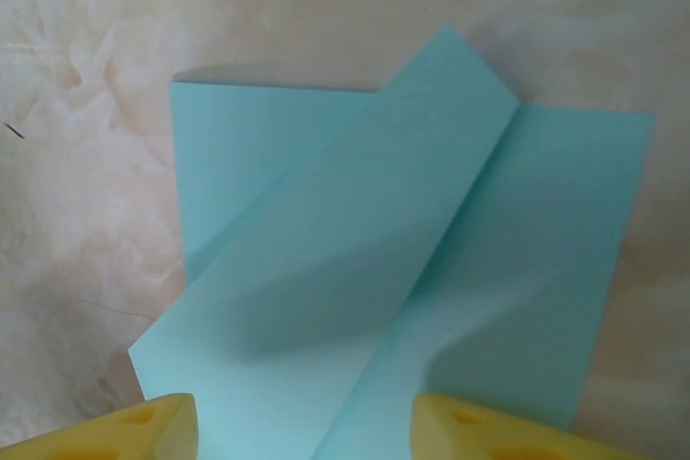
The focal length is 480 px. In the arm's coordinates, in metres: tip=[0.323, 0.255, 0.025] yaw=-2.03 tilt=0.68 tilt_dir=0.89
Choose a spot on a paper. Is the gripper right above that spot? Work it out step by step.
Paper: at (398, 279)
Where the gripper would land: (348, 378)
Error right in the image ≈ 0.010 m
Error up in the image ≈ 0.026 m
Image right, in the arm's axes = (cos(yaw), sin(yaw)) = (cos(-2.03), sin(-2.03)) = (-0.443, -0.896)
Image up, in the arm's axes = (-sin(yaw), cos(yaw)) = (0.896, -0.443)
Move = error right · image right + error up · image up = 0.010 · (-0.443, -0.896) + 0.026 · (0.896, -0.443) = (0.019, -0.020) m
Goal = tip + move = (0.323, 0.255) + (0.019, -0.020) = (0.342, 0.235) m
Length of the move = √(0.019² + (-0.020)²) = 0.028 m
Lined up (within 0.02 m)? 0.028 ≥ 0.02, so no
